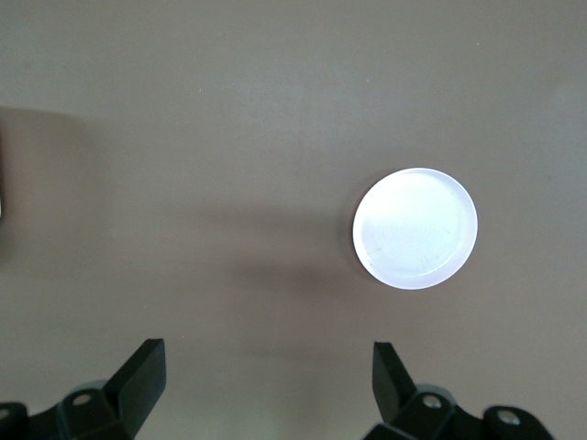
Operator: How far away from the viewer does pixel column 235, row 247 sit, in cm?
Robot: Around 55.5 cm.
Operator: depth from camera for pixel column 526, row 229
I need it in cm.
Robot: 54.5 cm.
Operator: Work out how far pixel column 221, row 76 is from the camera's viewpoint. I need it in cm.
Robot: 50.9 cm or so.
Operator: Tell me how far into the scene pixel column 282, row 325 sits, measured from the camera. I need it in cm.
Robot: Its depth is about 57.9 cm.
